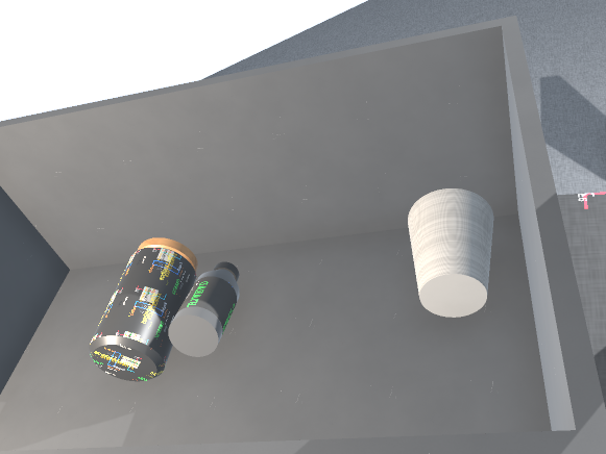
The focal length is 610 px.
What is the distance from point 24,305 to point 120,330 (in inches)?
8.42

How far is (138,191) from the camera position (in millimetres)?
708

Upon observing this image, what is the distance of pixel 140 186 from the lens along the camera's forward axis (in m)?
0.703

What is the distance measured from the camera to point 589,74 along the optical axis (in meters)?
2.270

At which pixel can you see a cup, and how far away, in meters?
(452,250), 0.535 meters

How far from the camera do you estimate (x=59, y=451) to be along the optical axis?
323mm

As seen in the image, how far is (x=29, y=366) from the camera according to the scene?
0.711 m

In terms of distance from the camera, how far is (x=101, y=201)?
2.389 ft

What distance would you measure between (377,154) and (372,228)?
0.104 meters

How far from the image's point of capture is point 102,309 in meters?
0.744

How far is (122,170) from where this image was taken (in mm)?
690

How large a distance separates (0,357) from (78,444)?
165mm

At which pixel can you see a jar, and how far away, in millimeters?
(144, 310), 615 millimeters

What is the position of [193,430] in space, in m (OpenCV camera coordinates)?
(-0.103, 0.192, 0.573)

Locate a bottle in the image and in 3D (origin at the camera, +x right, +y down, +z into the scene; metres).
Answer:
(205,311), at (-0.093, 0.082, 0.591)

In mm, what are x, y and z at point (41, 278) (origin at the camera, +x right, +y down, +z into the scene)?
(-323, 64, 774)
